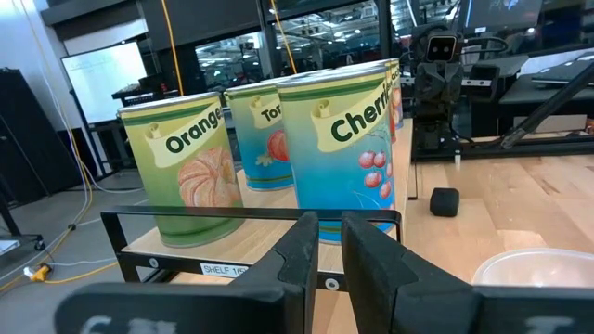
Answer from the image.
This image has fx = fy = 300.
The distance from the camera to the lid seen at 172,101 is seven inches.
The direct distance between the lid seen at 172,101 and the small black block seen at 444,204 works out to seventeen inches.
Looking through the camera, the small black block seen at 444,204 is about nineteen inches away.
